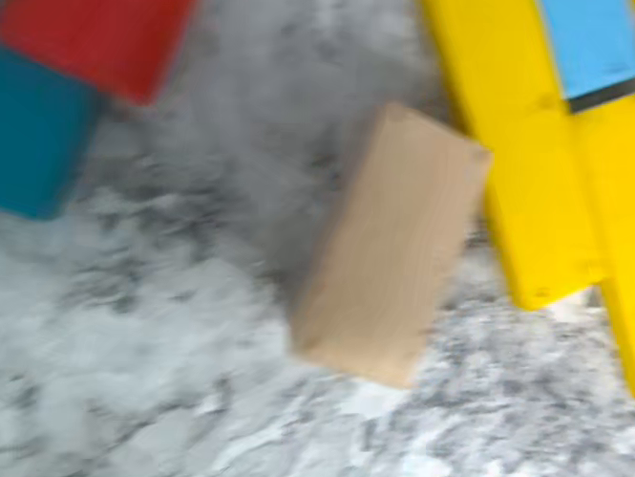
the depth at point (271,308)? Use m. Approx. 0.180 m
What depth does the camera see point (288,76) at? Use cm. Approx. 17.6 cm
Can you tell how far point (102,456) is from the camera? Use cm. Approx. 18.0 cm
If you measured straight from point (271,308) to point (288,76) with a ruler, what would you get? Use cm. Approx. 5.6 cm
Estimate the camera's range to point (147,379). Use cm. Approx. 17.9 cm
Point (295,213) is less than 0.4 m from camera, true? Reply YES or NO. YES
